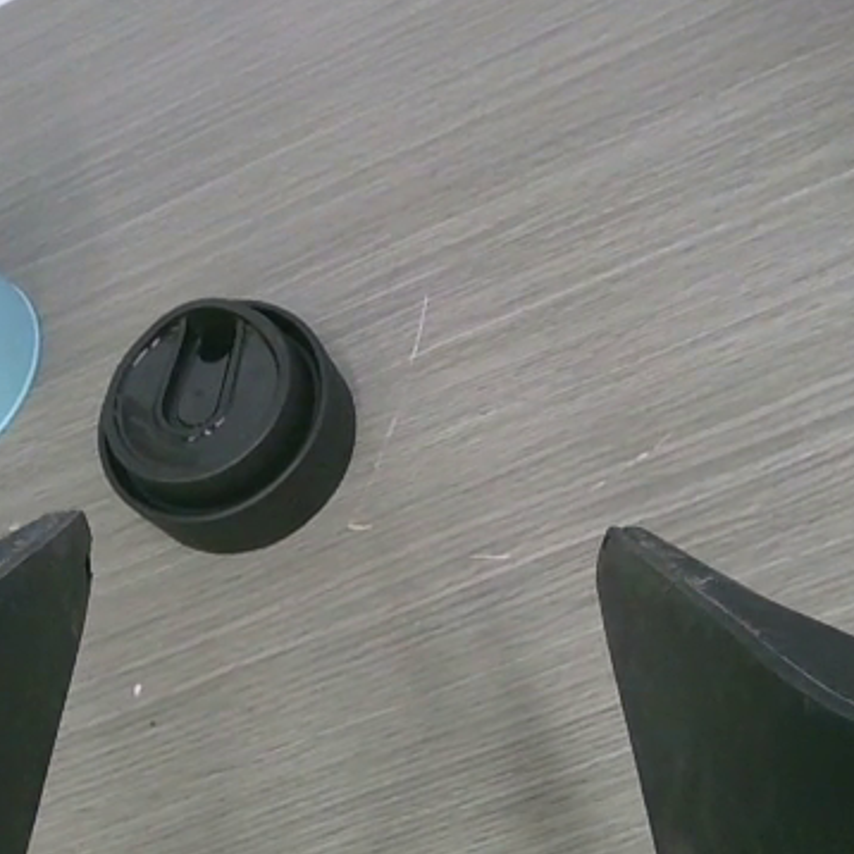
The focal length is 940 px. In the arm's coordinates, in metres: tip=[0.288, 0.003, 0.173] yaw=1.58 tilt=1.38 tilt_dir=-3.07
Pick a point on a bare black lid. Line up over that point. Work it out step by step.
Bare black lid: pixel (225, 421)
Spot straight below the gripper: (511, 739)
Gap right in the image ≈ -0.080 m
Gap up in the image ≈ 0.098 m
Image right, in the arm's axes = (cos(yaw), sin(yaw)) = (cos(1.58), sin(1.58)) = (-0.009, 1.000)
Image up, in the arm's axes = (-sin(yaw), cos(yaw)) = (-1.000, -0.009)
Move = gap right × image right + gap up × image up = -0.080 × (-0.009, 1.000) + 0.098 × (-1.000, -0.009) = (-0.097, -0.081) m
Goal = tip + move = (0.288, 0.003) + (-0.097, -0.081) = (0.191, -0.078) m
Distance to move = √((-0.097)² + (-0.081)²) = 0.126 m
Lined up before the move (within 0.02 m)? 0.126 ≥ 0.02, so no
